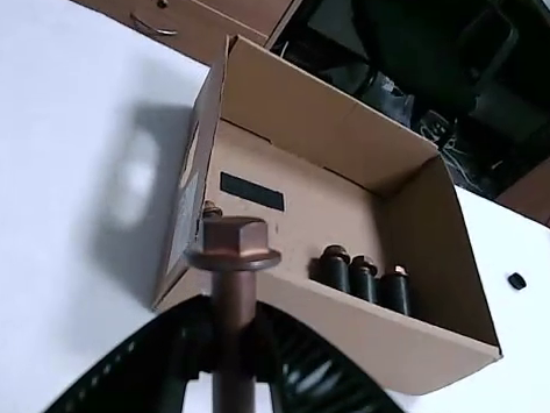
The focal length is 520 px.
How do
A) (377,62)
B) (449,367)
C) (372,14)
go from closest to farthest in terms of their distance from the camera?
(449,367) → (377,62) → (372,14)

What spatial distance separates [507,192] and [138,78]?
218.2 centimetres

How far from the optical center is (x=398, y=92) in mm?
2353

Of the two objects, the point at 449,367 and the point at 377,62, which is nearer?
the point at 449,367

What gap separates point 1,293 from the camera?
0.233 meters

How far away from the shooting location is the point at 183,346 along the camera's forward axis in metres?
0.109

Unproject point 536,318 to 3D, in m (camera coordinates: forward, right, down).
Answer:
(0.467, 0.228, 0.098)

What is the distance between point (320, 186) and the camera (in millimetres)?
412

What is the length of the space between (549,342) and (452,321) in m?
0.168

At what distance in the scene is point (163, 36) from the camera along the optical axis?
118.5 centimetres

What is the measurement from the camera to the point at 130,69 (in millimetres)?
383

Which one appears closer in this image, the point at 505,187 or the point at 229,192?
the point at 229,192

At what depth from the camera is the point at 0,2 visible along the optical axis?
353mm

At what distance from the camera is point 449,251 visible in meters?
0.369

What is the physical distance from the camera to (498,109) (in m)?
2.318

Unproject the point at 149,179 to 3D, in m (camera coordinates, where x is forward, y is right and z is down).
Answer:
(0.325, -0.078, -0.017)

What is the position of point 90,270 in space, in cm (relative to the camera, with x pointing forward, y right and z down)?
(26.4, -9.4, 3.3)

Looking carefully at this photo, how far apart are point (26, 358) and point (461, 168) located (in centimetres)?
228.8

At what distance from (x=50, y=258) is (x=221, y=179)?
0.435ft

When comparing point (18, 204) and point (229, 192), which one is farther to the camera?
point (229, 192)

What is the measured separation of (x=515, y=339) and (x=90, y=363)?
0.341 meters

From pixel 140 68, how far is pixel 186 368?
0.325 metres

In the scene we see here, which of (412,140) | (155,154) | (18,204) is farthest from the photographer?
(412,140)
